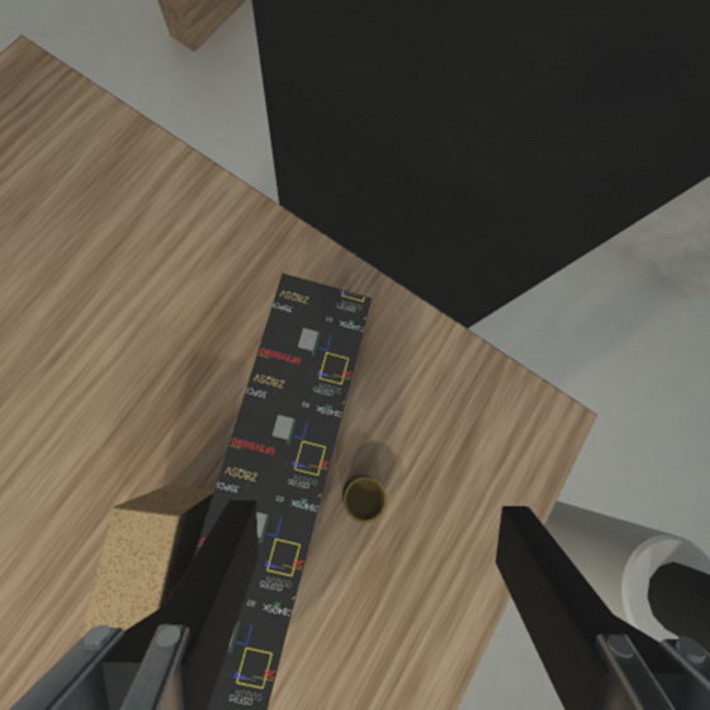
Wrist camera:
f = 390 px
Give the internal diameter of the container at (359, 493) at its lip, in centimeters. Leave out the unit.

3

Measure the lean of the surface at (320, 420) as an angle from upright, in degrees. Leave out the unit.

90

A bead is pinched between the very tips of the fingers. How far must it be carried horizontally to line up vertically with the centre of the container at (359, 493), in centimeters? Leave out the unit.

2

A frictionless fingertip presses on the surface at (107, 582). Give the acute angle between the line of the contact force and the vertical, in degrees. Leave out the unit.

0

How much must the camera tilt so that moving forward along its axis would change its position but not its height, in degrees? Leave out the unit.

77

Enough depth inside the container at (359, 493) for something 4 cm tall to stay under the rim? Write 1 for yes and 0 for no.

0

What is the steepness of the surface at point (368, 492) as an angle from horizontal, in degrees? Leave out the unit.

0

